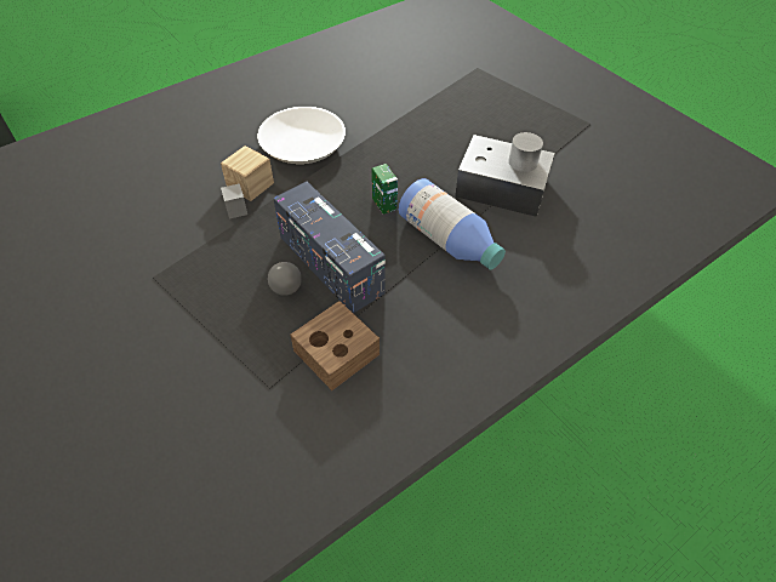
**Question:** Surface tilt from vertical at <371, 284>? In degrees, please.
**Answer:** 0

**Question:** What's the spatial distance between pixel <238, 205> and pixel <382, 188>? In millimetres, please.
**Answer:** 192

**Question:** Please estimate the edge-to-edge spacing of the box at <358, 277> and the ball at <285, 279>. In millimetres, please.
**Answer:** 20

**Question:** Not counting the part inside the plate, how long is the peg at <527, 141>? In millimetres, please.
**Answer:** 34

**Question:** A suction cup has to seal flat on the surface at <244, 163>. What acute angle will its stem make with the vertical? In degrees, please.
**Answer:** 0

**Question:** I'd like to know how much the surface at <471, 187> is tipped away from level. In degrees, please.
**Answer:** 90

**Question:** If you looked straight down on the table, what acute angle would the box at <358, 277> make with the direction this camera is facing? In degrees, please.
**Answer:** 39

